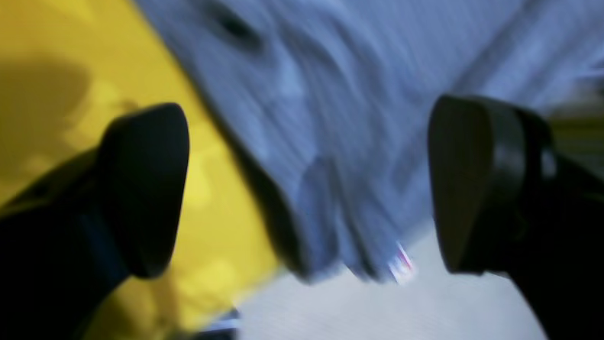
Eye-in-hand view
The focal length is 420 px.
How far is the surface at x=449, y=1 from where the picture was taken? 22.8 cm
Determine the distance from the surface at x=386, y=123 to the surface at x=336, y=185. 4.4 cm
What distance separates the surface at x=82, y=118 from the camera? 15.9 cm
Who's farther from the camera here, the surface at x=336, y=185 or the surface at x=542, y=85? the surface at x=542, y=85
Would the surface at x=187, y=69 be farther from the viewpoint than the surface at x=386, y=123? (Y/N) N
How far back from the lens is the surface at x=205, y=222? 18.4 cm
